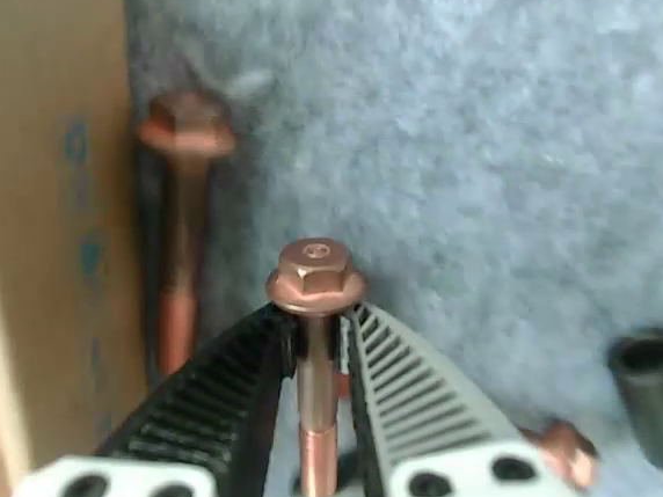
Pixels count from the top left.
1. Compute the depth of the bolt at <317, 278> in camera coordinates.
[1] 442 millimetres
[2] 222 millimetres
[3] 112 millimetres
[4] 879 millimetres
[3]
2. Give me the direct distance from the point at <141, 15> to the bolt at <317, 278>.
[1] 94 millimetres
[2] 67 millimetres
[2]
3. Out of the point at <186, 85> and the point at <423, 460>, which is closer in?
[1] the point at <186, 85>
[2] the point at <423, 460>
[2]
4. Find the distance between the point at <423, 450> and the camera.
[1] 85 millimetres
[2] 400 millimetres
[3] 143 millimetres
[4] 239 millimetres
[1]
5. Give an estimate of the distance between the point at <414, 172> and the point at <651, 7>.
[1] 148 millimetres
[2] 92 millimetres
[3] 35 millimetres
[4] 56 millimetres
[4]
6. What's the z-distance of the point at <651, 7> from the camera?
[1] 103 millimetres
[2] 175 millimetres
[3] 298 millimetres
[1]
